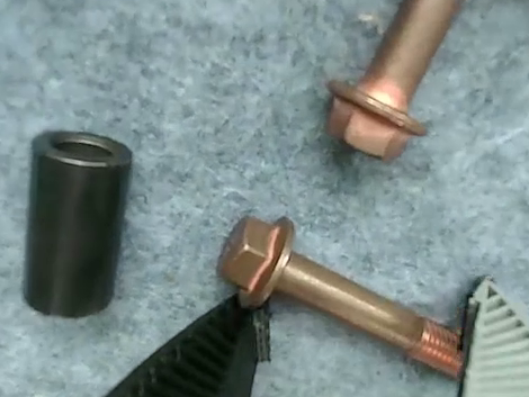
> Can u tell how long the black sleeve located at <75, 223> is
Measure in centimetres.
3.7 centimetres
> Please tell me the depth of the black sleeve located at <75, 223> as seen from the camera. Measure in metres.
0.094 metres
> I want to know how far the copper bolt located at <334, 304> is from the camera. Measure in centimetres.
11.1 centimetres
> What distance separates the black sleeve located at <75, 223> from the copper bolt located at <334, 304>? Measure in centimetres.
5.5 centimetres
